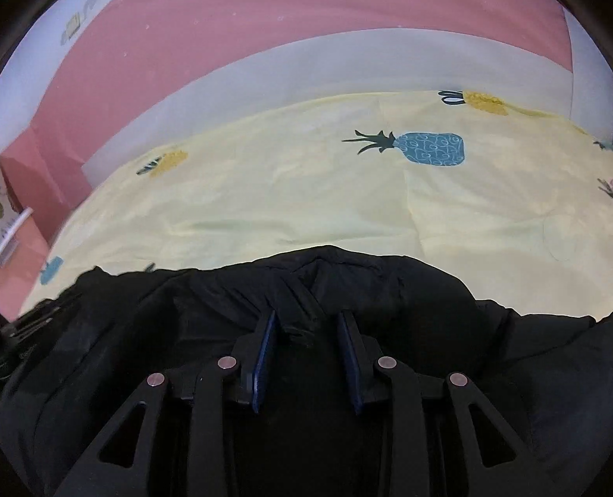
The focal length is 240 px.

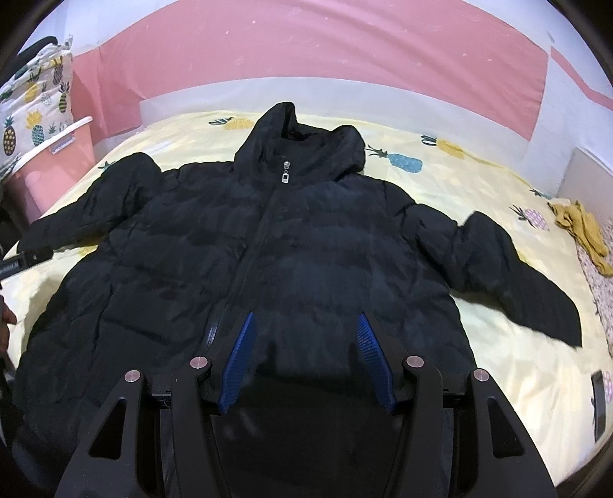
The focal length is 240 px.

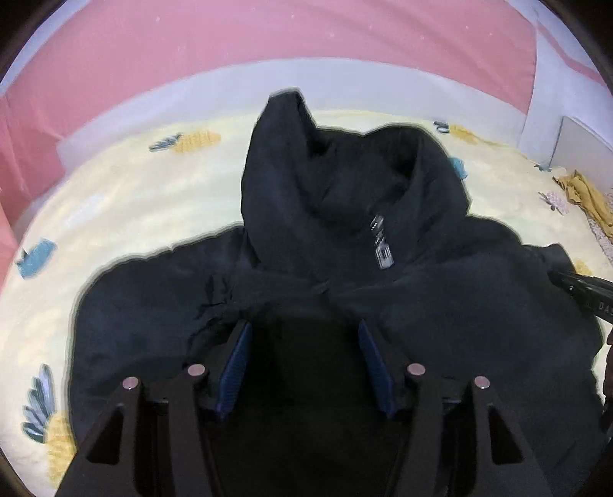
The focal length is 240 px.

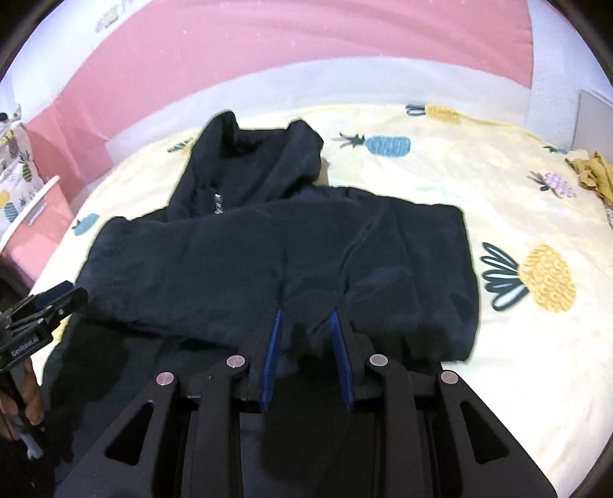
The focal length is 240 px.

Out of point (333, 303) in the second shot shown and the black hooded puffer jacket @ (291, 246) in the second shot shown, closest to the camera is point (333, 303) in the second shot shown.
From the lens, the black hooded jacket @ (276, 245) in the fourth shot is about 18.7 centimeters away.
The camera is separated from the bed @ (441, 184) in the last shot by 32.6 centimeters.
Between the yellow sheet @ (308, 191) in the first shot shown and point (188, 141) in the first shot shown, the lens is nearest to the yellow sheet @ (308, 191) in the first shot shown.
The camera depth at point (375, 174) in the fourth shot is 36.8 centimeters.
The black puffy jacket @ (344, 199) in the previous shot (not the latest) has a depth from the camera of 20.1 centimeters.
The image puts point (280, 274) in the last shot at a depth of 16.8 centimeters.
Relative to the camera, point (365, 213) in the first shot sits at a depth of 20.6 centimeters.
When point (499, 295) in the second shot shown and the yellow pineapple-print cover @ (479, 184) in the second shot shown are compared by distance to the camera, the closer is point (499, 295) in the second shot shown.
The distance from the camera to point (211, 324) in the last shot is 14.9 centimeters.
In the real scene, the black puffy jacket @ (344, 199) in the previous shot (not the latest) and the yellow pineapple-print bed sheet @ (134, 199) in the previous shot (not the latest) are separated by 33.0 centimeters, point to point.
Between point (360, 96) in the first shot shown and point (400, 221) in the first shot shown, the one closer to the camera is point (400, 221) in the first shot shown.
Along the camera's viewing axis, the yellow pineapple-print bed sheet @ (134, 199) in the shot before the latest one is 30.0 centimeters out.
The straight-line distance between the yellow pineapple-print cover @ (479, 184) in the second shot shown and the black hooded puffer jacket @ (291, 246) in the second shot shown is 63.1 centimeters.
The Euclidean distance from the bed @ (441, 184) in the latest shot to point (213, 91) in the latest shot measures 69.4 centimeters.
